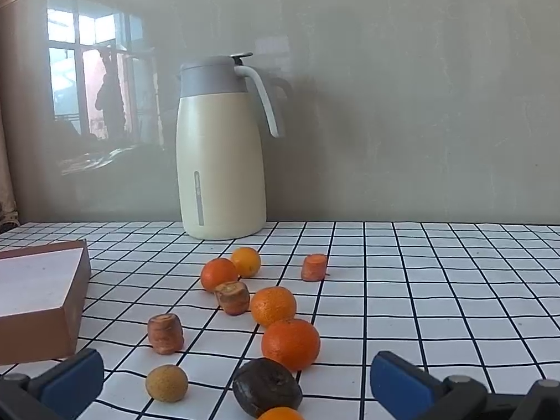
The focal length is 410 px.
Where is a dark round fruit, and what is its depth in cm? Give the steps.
Pixel: (266, 387)
Edge pixels: (233, 393), (294, 379)
Apparent size = sqrt((294 - 233)^2 + (393 - 379)^2) = 63 px
Real size: about 3.9 cm
Depth = focal length * real size / apparent size = 410 * 3.9 / 63 = 25.4 cm
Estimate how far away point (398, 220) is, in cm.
66.6
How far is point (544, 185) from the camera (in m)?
0.568
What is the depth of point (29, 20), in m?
0.731
